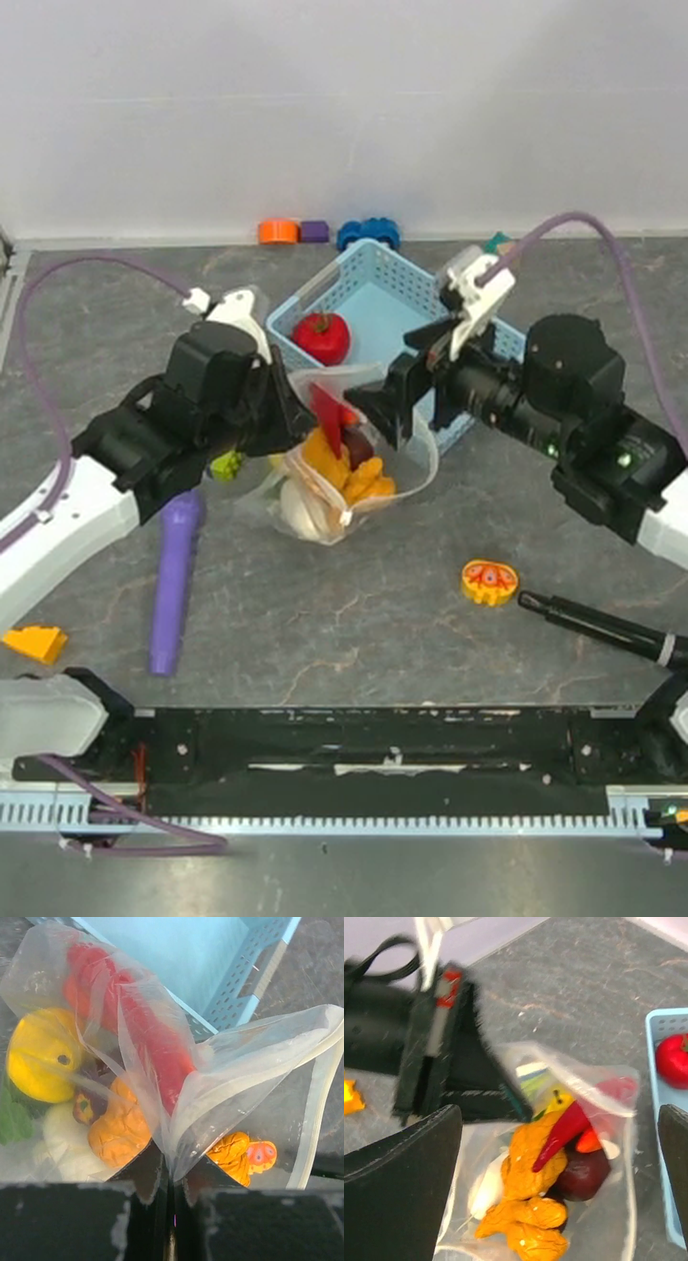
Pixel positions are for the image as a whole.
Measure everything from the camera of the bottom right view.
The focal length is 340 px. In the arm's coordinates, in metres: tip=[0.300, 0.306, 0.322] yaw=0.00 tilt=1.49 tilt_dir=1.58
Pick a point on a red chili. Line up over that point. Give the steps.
Red chili: at (566, 1129)
Spot straight below the gripper: (591, 1233)
Error right in the image ≈ -0.012 m
Error up in the image ≈ 0.055 m
Image right, in the arm's axes = (cos(yaw), sin(yaw)) = (cos(0.00), sin(0.00)) = (1.000, 0.000)
Image up, in the arm's axes = (-sin(yaw), cos(yaw)) = (0.000, 1.000)
Move = error right × image right + error up × image up = -0.012 × (1.000, 0.000) + 0.055 × (0.000, 1.000) = (-0.012, 0.055) m
Target = tip + move = (0.300, 0.306) + (-0.012, 0.055) = (0.288, 0.361) m
Length of the move = √((-0.012)² + 0.055²) = 0.056 m
Lined up before the move (within 0.02 m)? 0.056 ≥ 0.02, so no
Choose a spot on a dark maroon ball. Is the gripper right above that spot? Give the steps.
Dark maroon ball: at (583, 1173)
Spot straight below the gripper: (591, 1233)
Error right in the image ≈ 0.000 m
Error up in the image ≈ 0.030 m
Image right, in the arm's axes = (cos(yaw), sin(yaw)) = (cos(0.00), sin(0.00)) = (1.000, 0.000)
Image up, in the arm's axes = (-sin(yaw), cos(yaw)) = (0.000, 1.000)
Move = error right × image right + error up × image up = 0.000 × (1.000, 0.000) + 0.030 × (0.000, 1.000) = (0.000, 0.030) m
Target = tip + move = (0.300, 0.306) + (0.000, 0.030) = (0.300, 0.336) m
Length of the move = √(0.000² + 0.030²) = 0.030 m
Lined up (within 0.02 m)? 0.030 ≥ 0.02, so no
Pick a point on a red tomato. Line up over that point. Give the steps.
Red tomato: at (687, 1060)
Spot straight below the gripper: (591, 1233)
Error right in the image ≈ 0.137 m
Error up in the image ≈ 0.192 m
Image right, in the arm's axes = (cos(yaw), sin(yaw)) = (cos(0.00), sin(0.00)) = (1.000, 0.000)
Image up, in the arm's axes = (-sin(yaw), cos(yaw)) = (0.000, 1.000)
Move = error right × image right + error up × image up = 0.137 × (1.000, 0.000) + 0.192 × (0.000, 1.000) = (0.137, 0.192) m
Target = tip + move = (0.300, 0.306) + (0.137, 0.192) = (0.437, 0.498) m
Length of the move = √(0.137² + 0.192²) = 0.236 m
Lined up before the move (within 0.02 m)? 0.236 ≥ 0.02, so no
